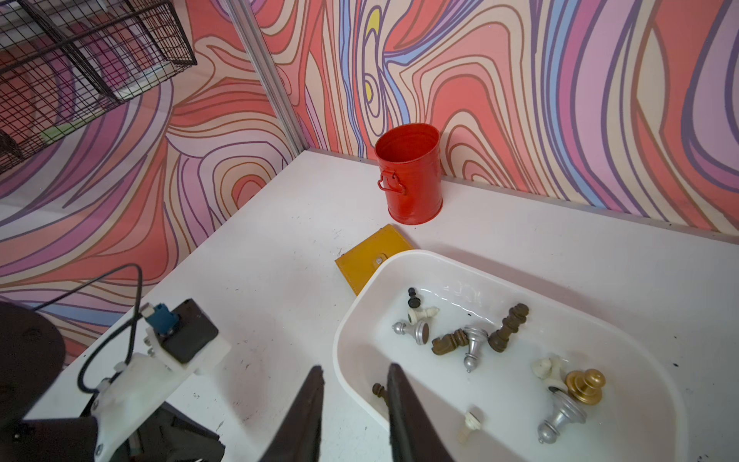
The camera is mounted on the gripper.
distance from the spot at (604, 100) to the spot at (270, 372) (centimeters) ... 51.2
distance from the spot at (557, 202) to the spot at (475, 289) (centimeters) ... 21.5
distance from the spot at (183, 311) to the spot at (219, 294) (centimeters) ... 26.6
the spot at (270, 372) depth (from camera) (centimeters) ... 33.4
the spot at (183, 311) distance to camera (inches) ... 8.1
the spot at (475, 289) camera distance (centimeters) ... 29.6
